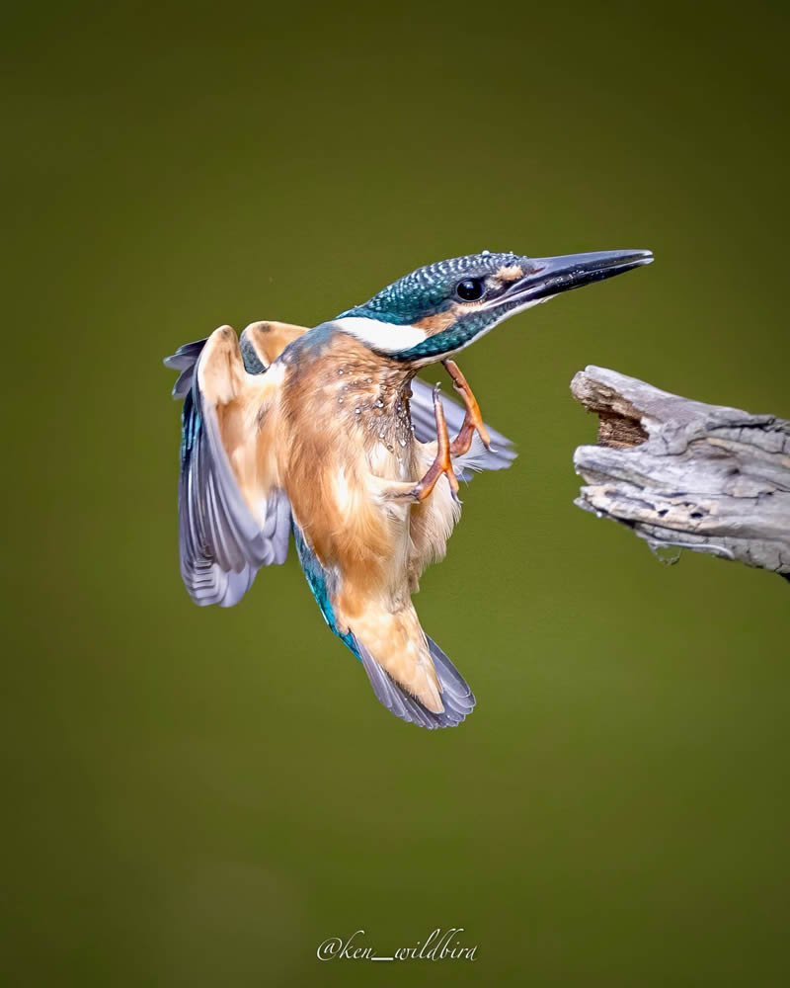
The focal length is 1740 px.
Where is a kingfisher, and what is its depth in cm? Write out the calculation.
Pixel: (355, 455)
Endpoints: (228, 606), (453, 258)
Size in the image = sqrt((453 - 228)**2 + (606 - 258)**2) = 414 px
Physical size ~ 10.5 cm
Distance = focal length * physical size / size in the image = 1740 * 10.5 / 414 = 44.1 cm
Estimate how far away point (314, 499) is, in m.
0.440
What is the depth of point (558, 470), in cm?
52.9
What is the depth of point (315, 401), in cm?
43.5
